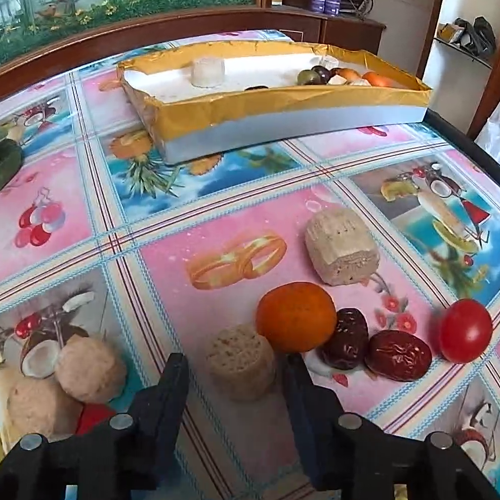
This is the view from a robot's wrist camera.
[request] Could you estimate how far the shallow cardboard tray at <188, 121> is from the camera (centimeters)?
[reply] 17.3
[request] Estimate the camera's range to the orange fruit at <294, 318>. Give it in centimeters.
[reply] 11.3
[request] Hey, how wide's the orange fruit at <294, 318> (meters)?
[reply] 0.032
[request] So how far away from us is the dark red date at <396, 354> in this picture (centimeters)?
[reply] 11.4
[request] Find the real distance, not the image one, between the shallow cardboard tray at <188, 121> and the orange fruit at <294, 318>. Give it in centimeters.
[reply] 13.8
